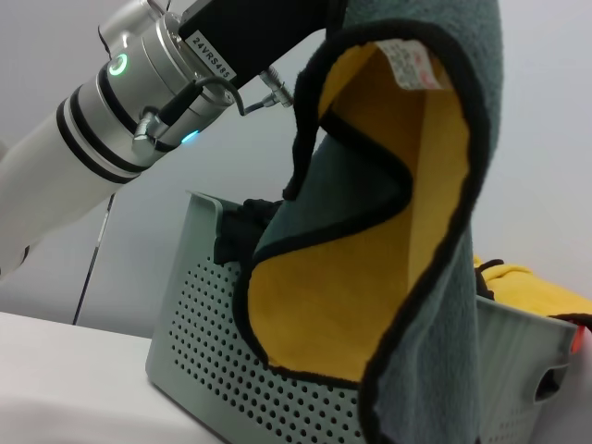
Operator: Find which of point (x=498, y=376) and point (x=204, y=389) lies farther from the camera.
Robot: Point (x=204, y=389)
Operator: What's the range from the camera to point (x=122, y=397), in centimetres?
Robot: 50.8 cm
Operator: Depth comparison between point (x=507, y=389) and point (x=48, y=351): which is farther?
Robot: Point (x=48, y=351)
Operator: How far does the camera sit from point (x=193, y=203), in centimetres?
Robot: 54.7 cm
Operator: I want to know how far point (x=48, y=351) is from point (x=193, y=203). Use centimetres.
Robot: 20.2 cm
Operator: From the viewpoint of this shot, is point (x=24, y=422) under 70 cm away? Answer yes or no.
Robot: Yes
